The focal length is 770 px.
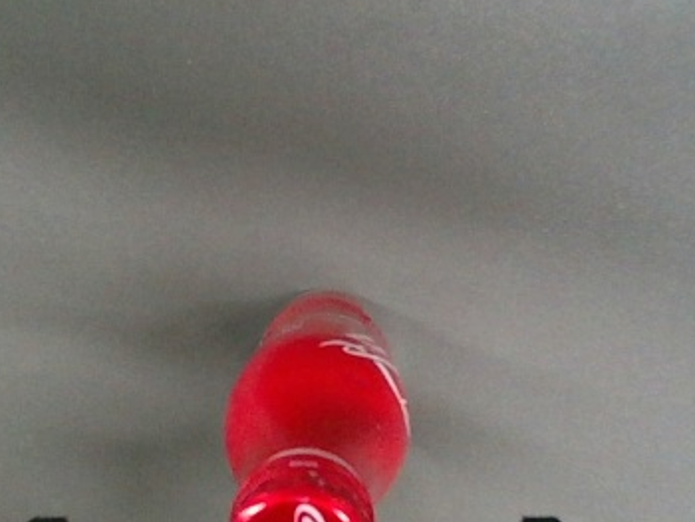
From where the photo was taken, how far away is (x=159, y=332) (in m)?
0.309

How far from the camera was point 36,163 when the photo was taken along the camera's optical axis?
30.3 cm

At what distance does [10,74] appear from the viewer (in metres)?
0.300

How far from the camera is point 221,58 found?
0.301m

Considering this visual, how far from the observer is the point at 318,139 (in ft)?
0.999

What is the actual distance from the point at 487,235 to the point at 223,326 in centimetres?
11.3

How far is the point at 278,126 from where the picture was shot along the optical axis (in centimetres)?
30.4

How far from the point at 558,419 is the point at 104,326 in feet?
0.624

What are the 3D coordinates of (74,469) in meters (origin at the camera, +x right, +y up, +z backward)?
(-0.113, -0.087, -0.313)

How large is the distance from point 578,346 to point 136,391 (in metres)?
0.182

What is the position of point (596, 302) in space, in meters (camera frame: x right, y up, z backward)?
(0.101, -0.017, -0.312)

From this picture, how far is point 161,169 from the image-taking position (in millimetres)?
304

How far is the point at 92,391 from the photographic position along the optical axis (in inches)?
12.24

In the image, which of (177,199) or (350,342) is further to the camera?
(177,199)

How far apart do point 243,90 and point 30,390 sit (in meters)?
0.150

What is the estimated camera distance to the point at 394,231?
1.010 feet

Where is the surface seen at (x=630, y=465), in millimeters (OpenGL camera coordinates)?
(118, -85, -318)

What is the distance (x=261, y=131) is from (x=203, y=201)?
0.036m

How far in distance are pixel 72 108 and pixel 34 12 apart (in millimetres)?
40
